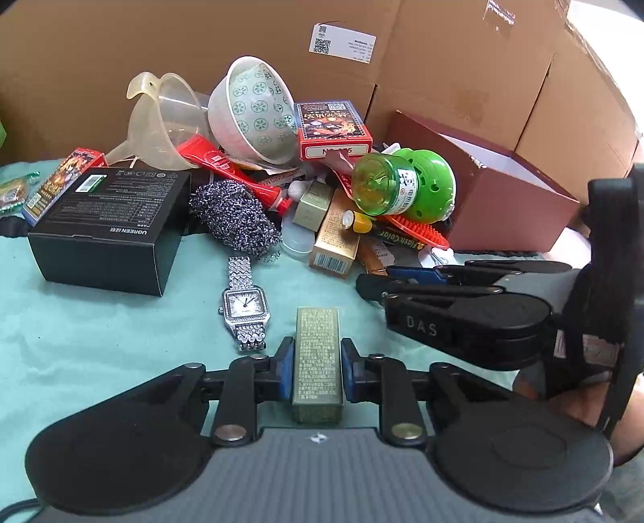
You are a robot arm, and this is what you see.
### What is the depth value of the surface at [137, 159] in centimeters? Number only.
23

### I'd like to know the distance between the surface at [456, 204] and the surface at [343, 275]. Use centimeters. Number only.
15

### Say the depth of the surface at [390, 181]. Use centimeters. Number only.
19

